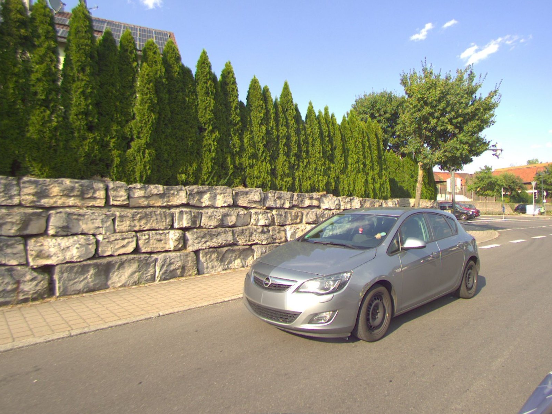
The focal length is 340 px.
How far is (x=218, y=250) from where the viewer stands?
756 centimetres

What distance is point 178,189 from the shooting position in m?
7.37

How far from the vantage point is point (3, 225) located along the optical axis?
17.3 feet

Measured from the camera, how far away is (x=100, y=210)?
623 cm

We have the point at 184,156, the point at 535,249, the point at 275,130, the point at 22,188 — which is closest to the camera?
the point at 22,188

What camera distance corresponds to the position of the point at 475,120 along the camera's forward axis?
566 inches

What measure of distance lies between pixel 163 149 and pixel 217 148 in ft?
4.62

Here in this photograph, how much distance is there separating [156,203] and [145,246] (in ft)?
3.03

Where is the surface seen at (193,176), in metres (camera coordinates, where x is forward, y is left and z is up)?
(7.92, 1.89, 0.68)

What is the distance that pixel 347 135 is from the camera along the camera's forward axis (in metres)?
12.7

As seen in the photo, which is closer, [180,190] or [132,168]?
[132,168]

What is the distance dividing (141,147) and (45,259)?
8.74 feet

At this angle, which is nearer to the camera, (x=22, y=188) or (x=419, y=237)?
(x=419, y=237)

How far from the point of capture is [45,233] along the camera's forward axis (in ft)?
18.6

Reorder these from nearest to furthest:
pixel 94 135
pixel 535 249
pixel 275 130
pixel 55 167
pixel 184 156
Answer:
pixel 55 167 → pixel 94 135 → pixel 184 156 → pixel 275 130 → pixel 535 249

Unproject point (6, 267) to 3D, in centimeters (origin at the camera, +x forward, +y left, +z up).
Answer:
(508, 390, -85)

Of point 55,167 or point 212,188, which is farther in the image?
point 212,188

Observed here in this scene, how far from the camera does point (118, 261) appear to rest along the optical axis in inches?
241

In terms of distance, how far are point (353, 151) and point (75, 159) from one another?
30.3 feet

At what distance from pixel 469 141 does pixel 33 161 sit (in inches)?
619

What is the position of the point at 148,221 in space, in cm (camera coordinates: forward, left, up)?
(677, 249, -27)

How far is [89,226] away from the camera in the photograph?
19.9 ft

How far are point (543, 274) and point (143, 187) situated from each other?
8.65 meters
